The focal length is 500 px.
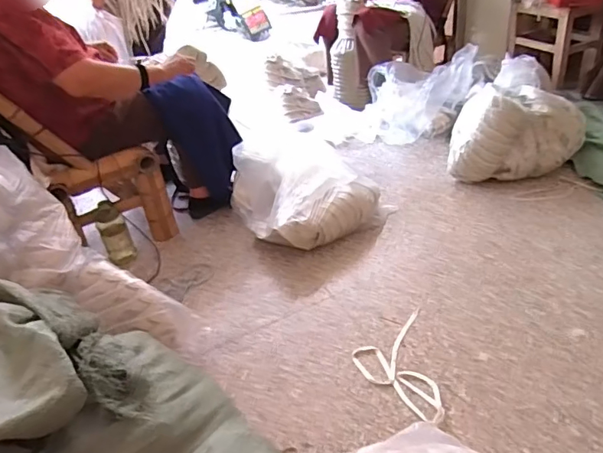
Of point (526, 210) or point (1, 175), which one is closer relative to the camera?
point (1, 175)

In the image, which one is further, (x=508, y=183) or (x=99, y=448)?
(x=508, y=183)

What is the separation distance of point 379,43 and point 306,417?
64.63 inches

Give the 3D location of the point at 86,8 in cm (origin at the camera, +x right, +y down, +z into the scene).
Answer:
(-107.7, -108.9, 248.4)

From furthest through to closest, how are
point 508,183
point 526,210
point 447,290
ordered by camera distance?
point 508,183, point 526,210, point 447,290

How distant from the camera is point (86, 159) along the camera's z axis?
139.2cm

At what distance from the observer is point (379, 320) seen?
1237 millimetres

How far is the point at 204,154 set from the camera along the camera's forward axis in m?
1.668

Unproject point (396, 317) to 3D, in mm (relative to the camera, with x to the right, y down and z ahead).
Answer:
(237, 227, 1234)

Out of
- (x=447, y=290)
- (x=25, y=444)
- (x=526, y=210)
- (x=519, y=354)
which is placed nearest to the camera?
(x=25, y=444)

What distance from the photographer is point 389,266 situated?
1391mm

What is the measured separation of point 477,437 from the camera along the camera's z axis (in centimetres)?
96.8

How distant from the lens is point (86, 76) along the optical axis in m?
1.262

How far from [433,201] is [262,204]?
55.8 centimetres

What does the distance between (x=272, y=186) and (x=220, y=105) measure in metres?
0.327

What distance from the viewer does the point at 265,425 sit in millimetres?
1018

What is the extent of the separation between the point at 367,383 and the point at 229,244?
667 millimetres

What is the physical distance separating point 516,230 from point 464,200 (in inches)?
8.49

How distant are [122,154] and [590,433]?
4.449 ft

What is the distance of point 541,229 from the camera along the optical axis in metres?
1.422

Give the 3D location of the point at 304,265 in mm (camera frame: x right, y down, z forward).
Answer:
(8, 115, 1452)

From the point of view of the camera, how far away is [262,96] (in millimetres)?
2193

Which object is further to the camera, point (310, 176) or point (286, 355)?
point (310, 176)
